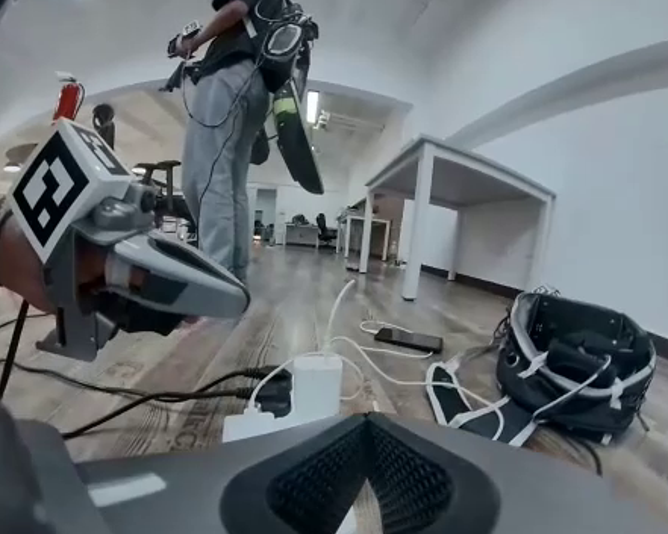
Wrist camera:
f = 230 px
(1) Find the depth of the spot at pixel 291,189. [m] Round it. Number only.
Solution: 5.9
(2) So how far away from us is the spot at pixel 382,108 in this picture? [m] Round it. Number only.
Solution: 3.9
(3) Is the spot at pixel 303,195 more than 4 m from where the picture was taken? True or false?
Solution: true
(4) How far does the spot at pixel 343,159 lie from the point of view of this shot? [m] Round it. Number only.
Solution: 5.8
(5) Along the viewing direction, how far away is the spot at pixel 479,330? [m] Round it. Number only.
Solution: 0.6
